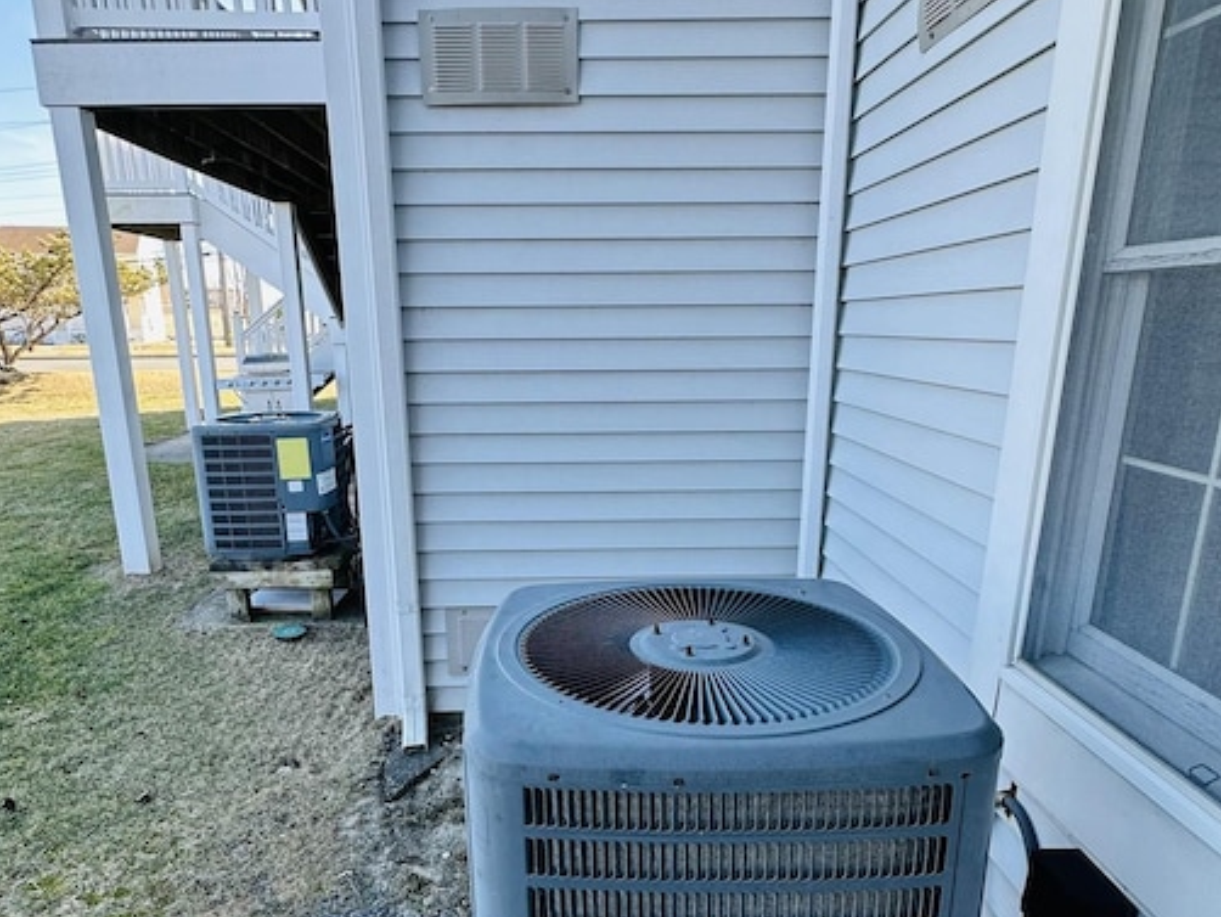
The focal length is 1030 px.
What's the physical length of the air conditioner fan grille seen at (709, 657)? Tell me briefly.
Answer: It's 55 cm long.
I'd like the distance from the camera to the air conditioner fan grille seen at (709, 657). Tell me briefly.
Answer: 146 cm, roughly.
